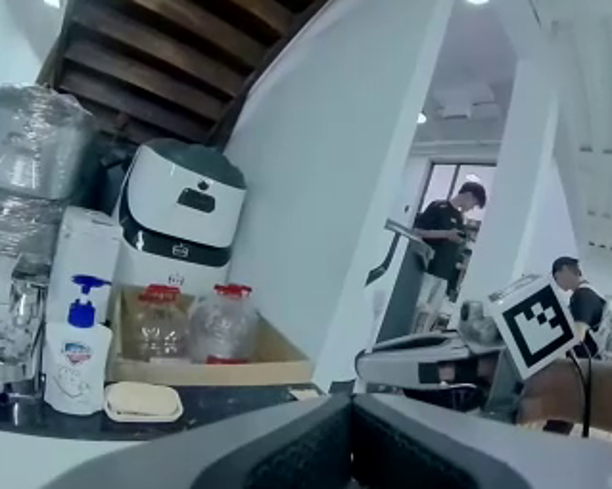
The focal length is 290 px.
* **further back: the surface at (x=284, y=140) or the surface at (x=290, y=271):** The surface at (x=284, y=140).
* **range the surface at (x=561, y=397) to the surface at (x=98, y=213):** 1.41 m.
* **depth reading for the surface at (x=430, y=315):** 1.68 m.
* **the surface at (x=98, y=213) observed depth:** 1.07 m.
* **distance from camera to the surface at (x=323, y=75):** 1.38 m.
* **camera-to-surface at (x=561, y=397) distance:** 0.19 m.
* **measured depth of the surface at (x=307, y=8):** 1.38 m.
